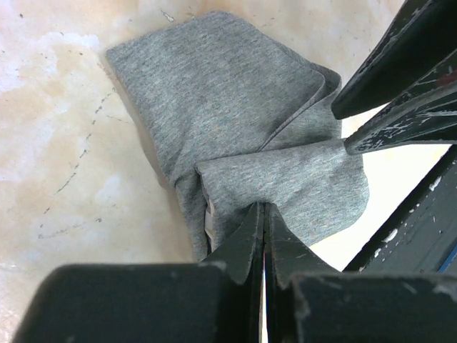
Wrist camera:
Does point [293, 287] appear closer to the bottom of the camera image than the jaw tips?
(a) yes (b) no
a

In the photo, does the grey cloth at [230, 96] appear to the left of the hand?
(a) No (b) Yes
b

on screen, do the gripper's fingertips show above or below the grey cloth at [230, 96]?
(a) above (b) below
b

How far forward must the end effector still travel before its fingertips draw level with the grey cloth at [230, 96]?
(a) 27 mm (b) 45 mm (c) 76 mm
b

